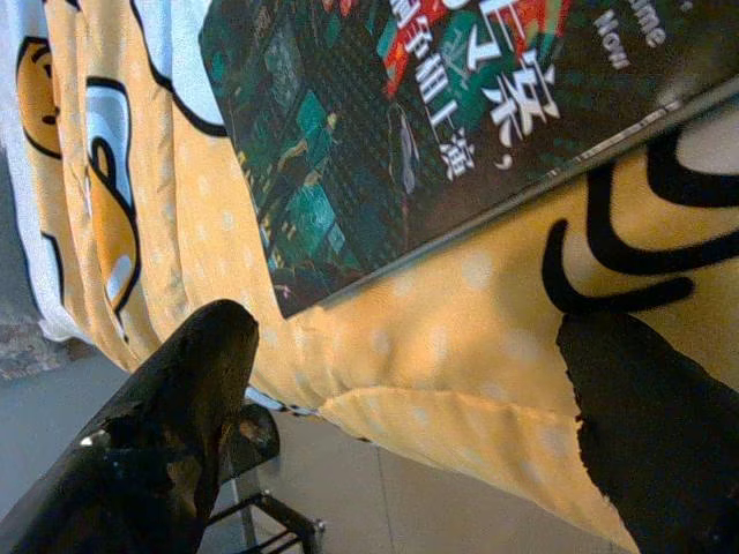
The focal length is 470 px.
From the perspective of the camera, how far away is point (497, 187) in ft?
0.34

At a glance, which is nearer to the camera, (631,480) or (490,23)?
(631,480)

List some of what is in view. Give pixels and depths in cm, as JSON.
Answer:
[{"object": "book", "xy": [439, 128], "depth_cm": 11.3}]

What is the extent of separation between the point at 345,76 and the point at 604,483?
0.12m

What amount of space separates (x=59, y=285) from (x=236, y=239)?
15.71 inches

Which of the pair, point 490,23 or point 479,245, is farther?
point 479,245

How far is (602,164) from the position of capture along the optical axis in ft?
0.31

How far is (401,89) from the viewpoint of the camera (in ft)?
0.40

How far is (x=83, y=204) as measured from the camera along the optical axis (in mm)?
397

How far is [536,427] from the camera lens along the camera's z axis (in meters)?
0.13

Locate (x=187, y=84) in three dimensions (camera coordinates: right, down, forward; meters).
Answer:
(-0.092, -0.096, 0.237)

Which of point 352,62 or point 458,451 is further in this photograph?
point 458,451

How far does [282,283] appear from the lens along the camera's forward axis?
0.641ft

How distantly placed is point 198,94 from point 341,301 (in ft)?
0.44

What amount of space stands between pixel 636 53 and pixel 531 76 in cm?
1.9

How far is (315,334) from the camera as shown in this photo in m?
0.20

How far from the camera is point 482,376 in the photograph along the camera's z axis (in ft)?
0.45

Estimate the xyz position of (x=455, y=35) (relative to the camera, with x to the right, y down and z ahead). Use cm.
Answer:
(1.9, -5.2, 10.2)
